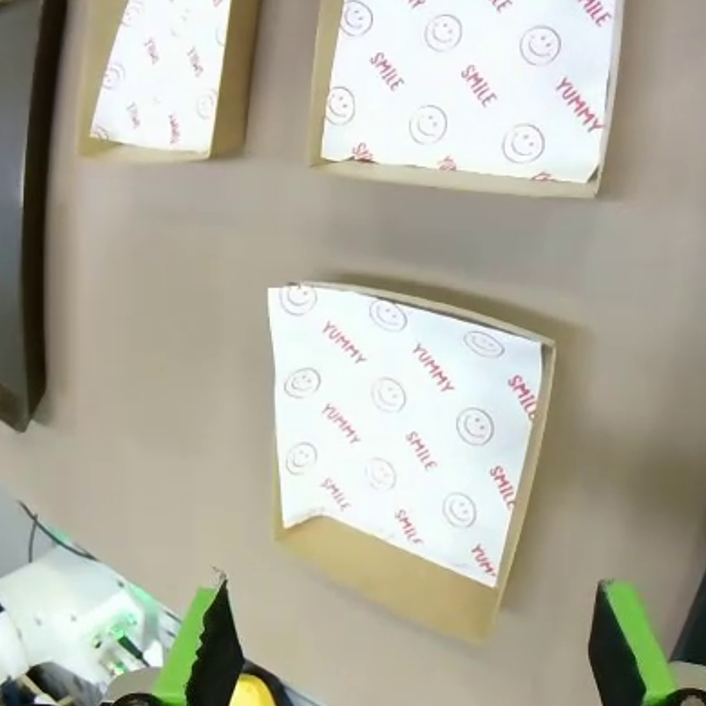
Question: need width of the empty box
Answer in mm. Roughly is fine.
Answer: 128 millimeters.

